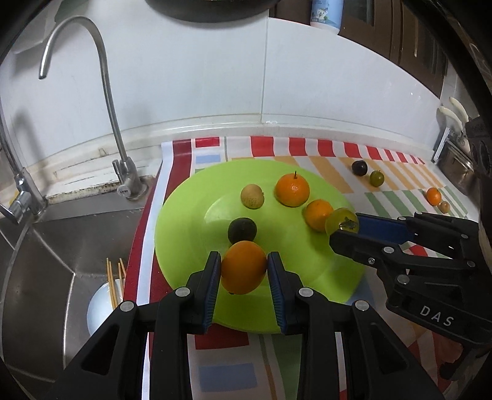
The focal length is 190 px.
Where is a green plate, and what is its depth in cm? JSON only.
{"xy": [184, 222], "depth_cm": 18.9}
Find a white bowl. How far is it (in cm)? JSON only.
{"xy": [98, 308], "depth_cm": 13.7}
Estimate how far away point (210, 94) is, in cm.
26.8
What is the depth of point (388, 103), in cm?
30.5
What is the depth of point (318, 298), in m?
0.070
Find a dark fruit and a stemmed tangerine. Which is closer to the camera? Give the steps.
Dark fruit: at (242, 230), depth ≈ 16.9 cm
Stemmed tangerine: at (292, 189), depth ≈ 20.3 cm
Depths: 16.9 < 20.3
Closer: dark fruit
